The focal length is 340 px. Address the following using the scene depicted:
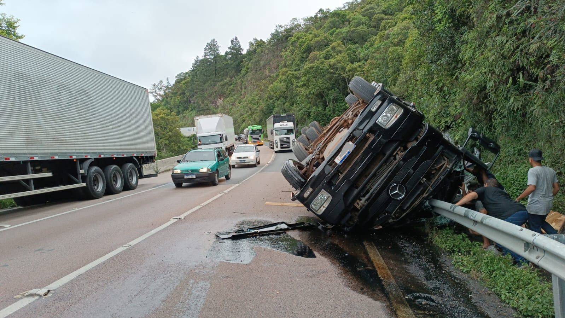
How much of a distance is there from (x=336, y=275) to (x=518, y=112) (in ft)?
17.8

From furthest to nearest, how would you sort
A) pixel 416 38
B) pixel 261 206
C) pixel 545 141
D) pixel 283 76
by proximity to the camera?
pixel 283 76, pixel 416 38, pixel 261 206, pixel 545 141

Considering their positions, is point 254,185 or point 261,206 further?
point 254,185

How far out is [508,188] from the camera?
21.8 ft

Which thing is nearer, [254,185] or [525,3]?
[525,3]

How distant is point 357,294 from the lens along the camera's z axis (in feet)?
11.7

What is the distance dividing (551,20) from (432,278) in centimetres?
466

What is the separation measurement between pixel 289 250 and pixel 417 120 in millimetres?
2692

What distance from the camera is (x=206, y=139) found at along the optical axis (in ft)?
95.4

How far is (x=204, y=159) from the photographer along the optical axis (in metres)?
14.2

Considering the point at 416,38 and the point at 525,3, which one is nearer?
the point at 525,3

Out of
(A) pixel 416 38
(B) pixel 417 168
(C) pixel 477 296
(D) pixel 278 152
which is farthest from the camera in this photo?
(D) pixel 278 152

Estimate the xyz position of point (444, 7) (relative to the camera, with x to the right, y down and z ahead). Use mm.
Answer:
(4776, -4449, 9992)

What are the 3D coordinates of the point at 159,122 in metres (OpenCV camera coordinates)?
(-16.23, -4.87, 45.03)

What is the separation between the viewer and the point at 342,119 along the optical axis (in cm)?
729

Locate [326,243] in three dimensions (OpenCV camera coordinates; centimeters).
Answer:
(70, 135, 543)

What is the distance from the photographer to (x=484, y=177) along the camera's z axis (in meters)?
5.44

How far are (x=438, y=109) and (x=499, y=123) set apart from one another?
3894 millimetres

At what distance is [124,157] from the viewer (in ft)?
47.0

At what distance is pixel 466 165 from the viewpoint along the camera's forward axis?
20.2 ft

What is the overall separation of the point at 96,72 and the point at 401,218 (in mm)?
12388

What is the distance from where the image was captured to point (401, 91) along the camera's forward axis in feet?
75.8

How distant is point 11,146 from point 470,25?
42.8 ft
